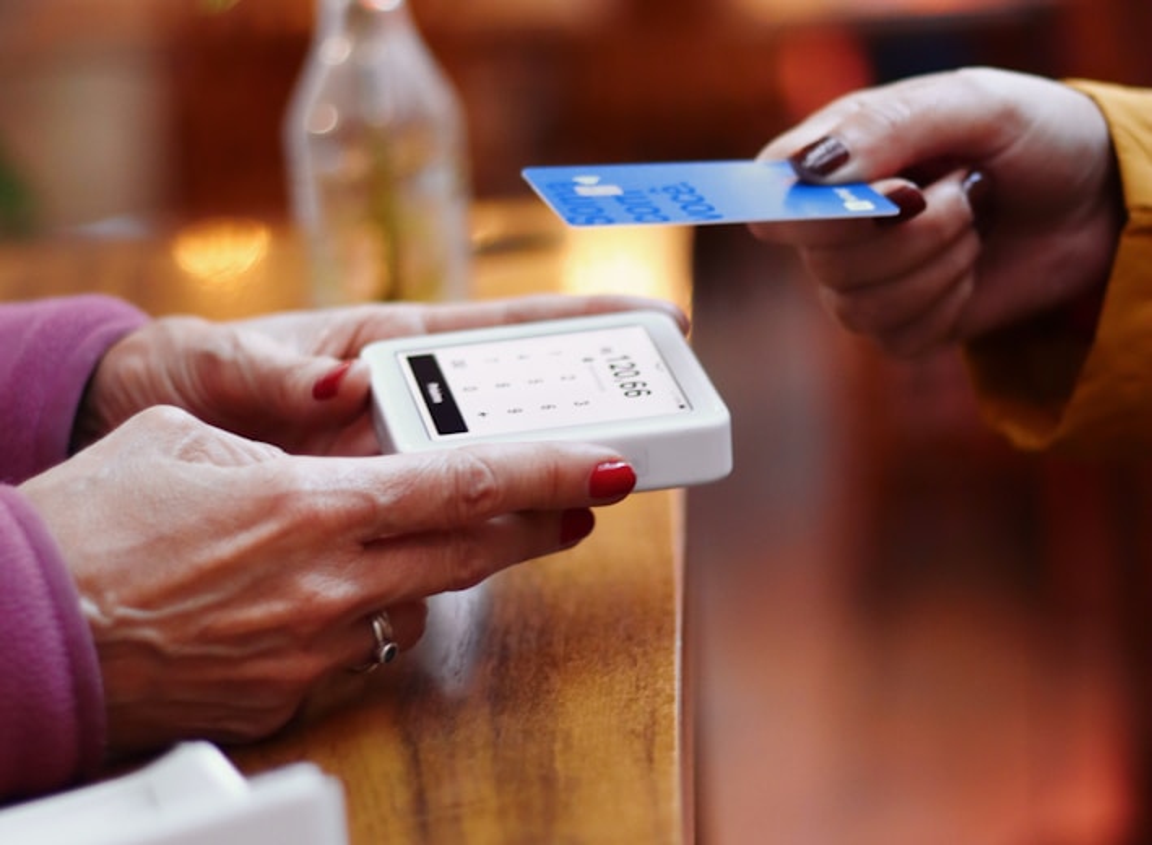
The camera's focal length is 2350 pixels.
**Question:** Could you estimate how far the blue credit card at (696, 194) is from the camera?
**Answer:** ~21.4 inches

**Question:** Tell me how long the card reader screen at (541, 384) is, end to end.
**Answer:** ~2.2 inches

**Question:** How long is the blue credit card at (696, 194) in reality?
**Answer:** ~3.4 inches

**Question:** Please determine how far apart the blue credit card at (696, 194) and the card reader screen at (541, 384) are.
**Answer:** ~2.5 inches

